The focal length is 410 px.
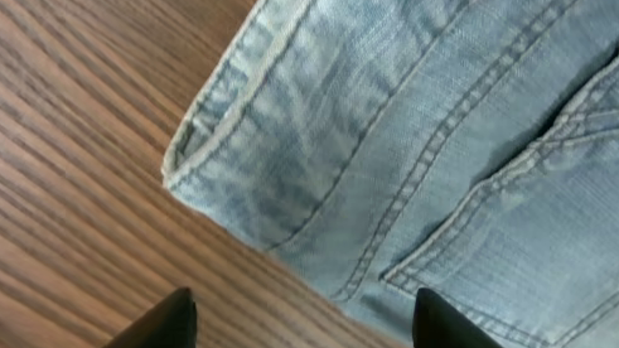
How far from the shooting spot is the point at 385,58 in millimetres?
150

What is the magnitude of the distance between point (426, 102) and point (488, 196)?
0.182 feet

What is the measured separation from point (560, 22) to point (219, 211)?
0.156 meters

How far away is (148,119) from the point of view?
14.6cm

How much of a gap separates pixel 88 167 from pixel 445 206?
0.143 meters

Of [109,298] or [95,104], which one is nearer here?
[95,104]

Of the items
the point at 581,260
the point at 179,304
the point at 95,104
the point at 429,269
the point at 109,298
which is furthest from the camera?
the point at 581,260

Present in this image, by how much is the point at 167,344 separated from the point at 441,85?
0.430ft

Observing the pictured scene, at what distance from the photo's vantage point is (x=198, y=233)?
0.166 meters

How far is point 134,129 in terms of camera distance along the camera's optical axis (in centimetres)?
14.6

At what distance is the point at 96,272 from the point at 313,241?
0.285ft

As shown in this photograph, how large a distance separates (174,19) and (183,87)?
23 millimetres

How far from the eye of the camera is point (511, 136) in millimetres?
175

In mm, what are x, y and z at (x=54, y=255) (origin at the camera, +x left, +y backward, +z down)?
(97, -155, 31)

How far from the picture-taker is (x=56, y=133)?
14.0cm

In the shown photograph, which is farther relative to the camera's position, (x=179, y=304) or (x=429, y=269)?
(x=429, y=269)

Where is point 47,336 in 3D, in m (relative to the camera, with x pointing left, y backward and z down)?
(0.106, -0.165, 0.065)

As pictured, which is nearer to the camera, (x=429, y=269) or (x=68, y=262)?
(x=68, y=262)

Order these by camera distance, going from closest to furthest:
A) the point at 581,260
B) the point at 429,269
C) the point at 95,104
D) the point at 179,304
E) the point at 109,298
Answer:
the point at 179,304
the point at 95,104
the point at 109,298
the point at 429,269
the point at 581,260

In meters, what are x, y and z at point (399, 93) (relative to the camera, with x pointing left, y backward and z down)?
(-0.034, -0.156, -0.031)

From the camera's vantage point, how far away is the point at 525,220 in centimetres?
19.3

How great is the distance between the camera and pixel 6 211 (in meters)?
0.145

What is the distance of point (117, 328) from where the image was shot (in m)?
0.172
